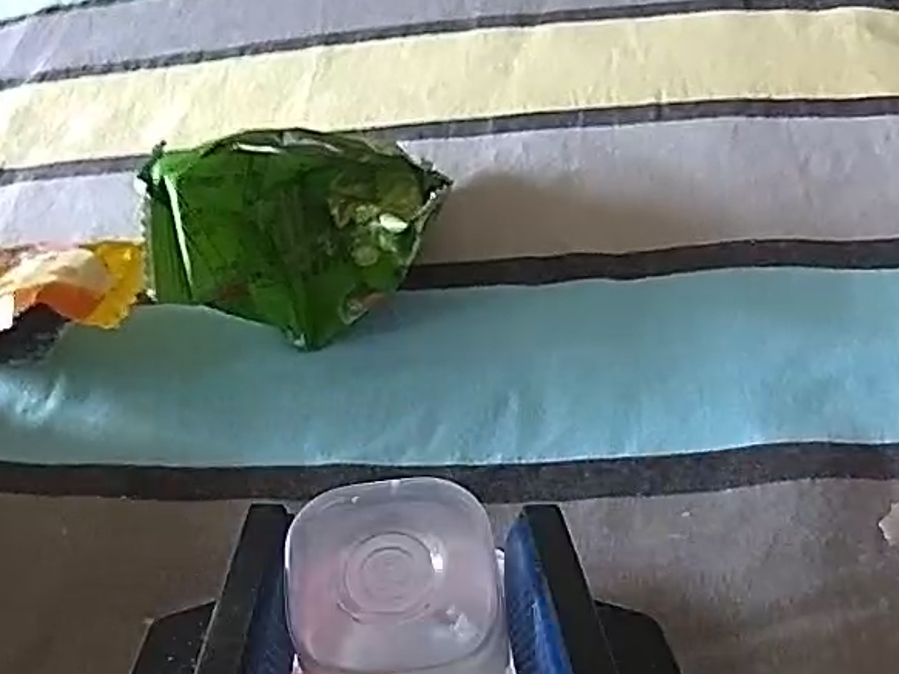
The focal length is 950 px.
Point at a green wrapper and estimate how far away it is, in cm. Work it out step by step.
Position in the image: (292, 229)
Endpoints: (141, 180), (408, 266)
Apparent size = sqrt((408 - 141)^2 + (266 - 180)^2) = 281 px
Real size: about 5.5 cm
Distance = focal length * real size / apparent size = 950 * 5.5 / 281 = 18.6 cm
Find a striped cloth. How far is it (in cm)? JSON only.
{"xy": [781, 256], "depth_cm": 18.7}
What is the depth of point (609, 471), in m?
0.162
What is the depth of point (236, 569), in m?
0.101
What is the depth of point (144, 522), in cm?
17.3
